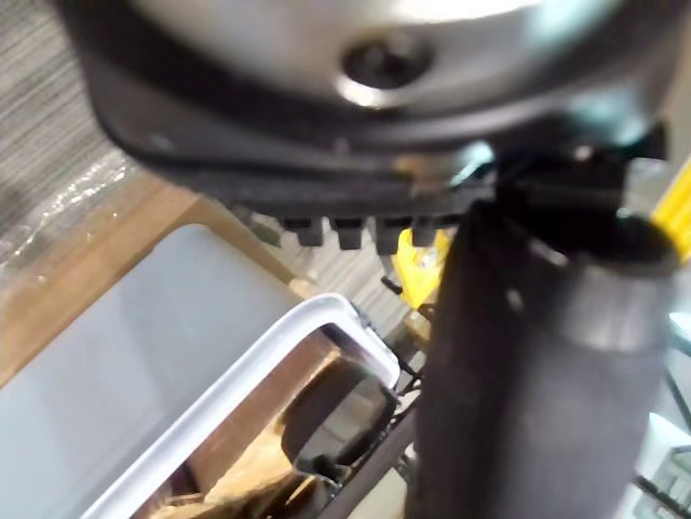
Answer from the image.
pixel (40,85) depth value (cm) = 47.5
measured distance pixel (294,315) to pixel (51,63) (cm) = 55.9
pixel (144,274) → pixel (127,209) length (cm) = 15.5
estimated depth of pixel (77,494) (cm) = 31.1
